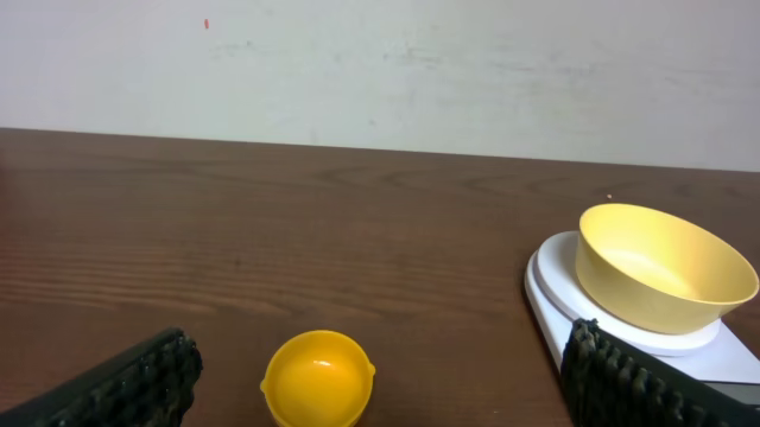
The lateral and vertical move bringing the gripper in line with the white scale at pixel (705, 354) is 23.8 centimeters to the right and 14.4 centimeters down.
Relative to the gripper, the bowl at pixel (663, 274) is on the right.
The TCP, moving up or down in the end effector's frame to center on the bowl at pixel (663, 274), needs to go 12.0 centimeters down.
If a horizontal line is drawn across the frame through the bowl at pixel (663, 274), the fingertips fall below it.
